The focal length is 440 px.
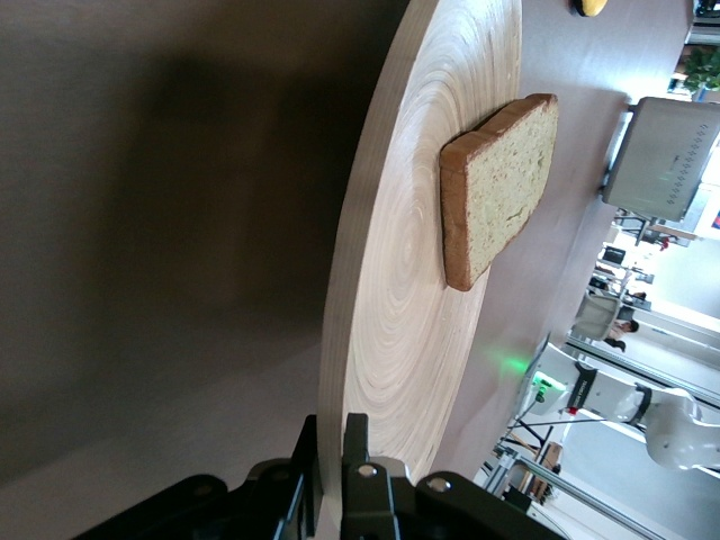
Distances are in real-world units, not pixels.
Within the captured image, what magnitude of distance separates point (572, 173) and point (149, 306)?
723mm

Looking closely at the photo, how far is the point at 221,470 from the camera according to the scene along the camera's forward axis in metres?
0.234

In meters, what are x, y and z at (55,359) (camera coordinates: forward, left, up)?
(0.141, 0.101, -0.028)

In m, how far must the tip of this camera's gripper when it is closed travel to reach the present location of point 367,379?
0.038

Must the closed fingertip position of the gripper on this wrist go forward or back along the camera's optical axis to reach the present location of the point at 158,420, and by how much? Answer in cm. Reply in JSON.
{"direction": "forward", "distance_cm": 2.1}

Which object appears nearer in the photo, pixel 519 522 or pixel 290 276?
pixel 519 522

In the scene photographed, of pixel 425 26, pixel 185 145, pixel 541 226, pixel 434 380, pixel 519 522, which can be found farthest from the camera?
pixel 541 226

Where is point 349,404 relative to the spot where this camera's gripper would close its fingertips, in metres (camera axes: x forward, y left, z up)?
(0.013, -0.005, 0.010)

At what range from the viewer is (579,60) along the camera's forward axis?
518mm

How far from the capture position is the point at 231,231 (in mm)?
181

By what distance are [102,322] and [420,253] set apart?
0.142 metres

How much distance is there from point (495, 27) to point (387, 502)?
0.218 meters

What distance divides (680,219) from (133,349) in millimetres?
1098

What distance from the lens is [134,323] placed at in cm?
16.0

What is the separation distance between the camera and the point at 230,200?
0.175 m

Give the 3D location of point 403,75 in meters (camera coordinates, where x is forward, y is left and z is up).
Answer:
(0.125, -0.011, 0.057)

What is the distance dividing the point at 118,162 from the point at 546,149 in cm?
28.4

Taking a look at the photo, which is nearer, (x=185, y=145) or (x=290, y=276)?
(x=185, y=145)

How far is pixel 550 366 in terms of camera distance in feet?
3.754

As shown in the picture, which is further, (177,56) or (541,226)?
(541,226)

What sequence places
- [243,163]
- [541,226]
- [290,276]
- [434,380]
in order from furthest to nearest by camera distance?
[541,226], [434,380], [290,276], [243,163]

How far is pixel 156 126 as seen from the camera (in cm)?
14.1

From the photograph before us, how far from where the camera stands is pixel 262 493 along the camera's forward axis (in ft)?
0.359

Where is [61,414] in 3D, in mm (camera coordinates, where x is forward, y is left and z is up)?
(149, 105, -48)

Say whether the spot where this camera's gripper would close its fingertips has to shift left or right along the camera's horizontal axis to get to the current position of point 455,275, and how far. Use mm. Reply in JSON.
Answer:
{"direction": "right", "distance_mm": 66}

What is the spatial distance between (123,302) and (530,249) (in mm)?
605

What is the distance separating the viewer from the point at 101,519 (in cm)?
17.9
